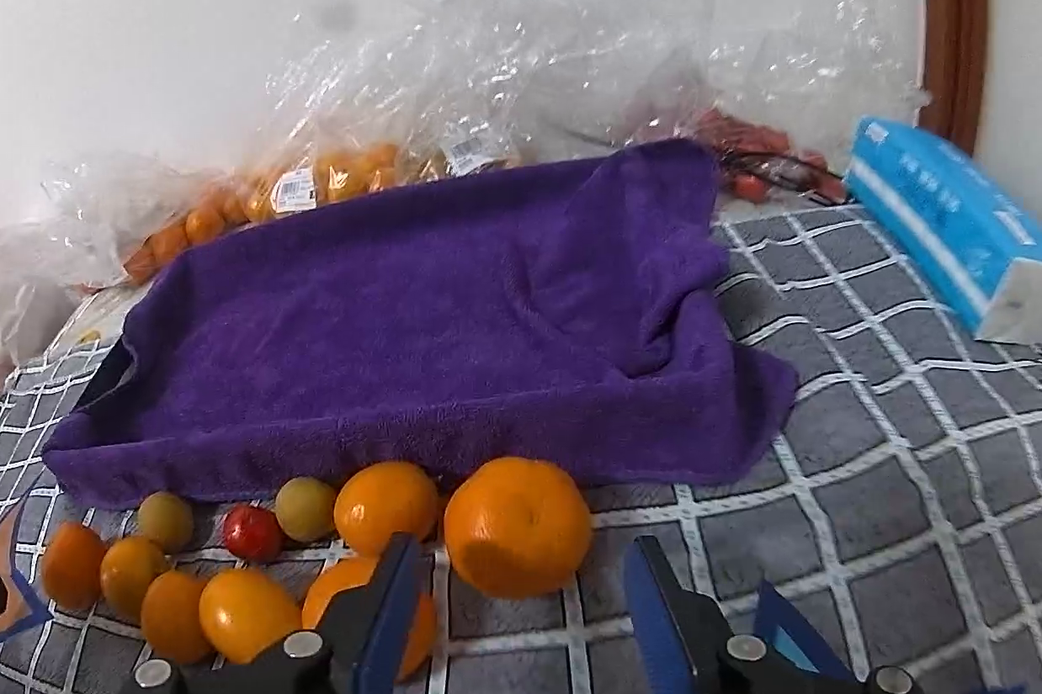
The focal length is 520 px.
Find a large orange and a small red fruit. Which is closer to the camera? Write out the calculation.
Large orange: pixel (518, 525), depth ≈ 14.1 cm
Small red fruit: pixel (252, 532), depth ≈ 17.0 cm
Depths: 14.1 < 17.0
Closer: large orange
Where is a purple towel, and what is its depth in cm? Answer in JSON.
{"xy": [537, 312], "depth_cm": 24.2}
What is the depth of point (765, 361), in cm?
20.0
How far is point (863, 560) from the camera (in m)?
0.14
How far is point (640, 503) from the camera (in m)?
0.17
